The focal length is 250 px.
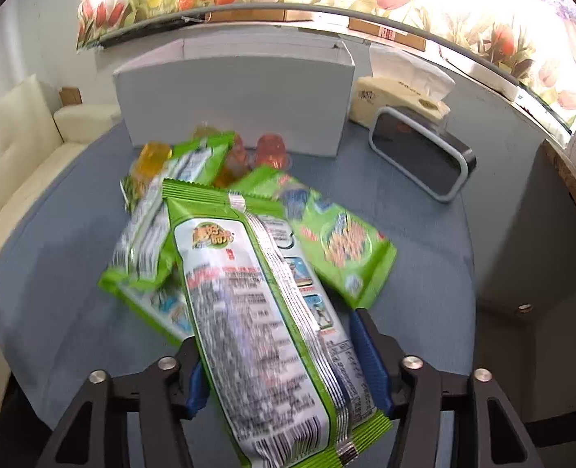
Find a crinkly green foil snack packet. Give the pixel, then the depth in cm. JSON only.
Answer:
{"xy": [267, 334], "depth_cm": 8.3}

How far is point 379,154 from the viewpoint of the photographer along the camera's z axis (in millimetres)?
304

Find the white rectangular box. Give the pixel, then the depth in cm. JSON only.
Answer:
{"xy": [235, 101], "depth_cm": 24.4}

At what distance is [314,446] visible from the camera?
6.6 centimetres

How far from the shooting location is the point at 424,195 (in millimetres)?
266

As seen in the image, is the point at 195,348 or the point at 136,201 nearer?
the point at 195,348

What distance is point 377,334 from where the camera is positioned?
0.09 meters

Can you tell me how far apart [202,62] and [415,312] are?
0.31 meters

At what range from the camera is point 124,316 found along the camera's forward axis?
15.7 cm

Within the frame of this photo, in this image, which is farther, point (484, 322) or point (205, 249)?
point (484, 322)

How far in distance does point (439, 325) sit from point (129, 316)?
24.6 centimetres

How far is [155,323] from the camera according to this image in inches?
5.82

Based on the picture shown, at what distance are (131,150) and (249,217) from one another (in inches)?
11.27

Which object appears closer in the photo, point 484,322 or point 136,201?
point 136,201

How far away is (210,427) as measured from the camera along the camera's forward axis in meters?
0.12

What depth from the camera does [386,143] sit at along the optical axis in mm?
288

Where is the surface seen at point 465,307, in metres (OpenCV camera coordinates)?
(0.161, 0.064, 0.179)

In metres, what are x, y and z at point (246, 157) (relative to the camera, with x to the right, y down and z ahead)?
(-0.047, -0.086, 0.271)

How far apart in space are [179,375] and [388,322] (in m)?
0.15
